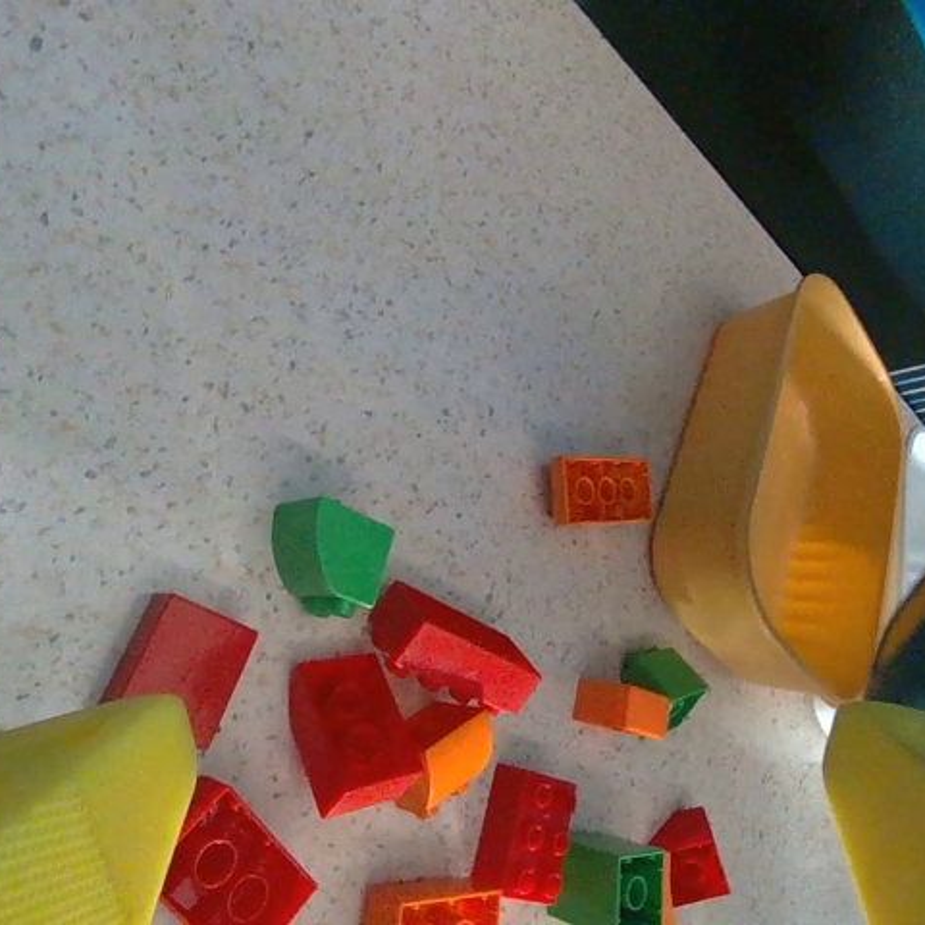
If this photo were turned upside down, which would then appear higher in it: the orange brick seen at (598,490) or the red lego seen at (430,640)?
The red lego.

After rotating the image 180 degrees, is the red lego seen at (430,640) on the left or right of the orange brick seen at (598,490)?
Right.

Would shifting the orange brick seen at (598,490) a little to the right in the picture bring it closer to the green curved brick seen at (332,550) there?
No.

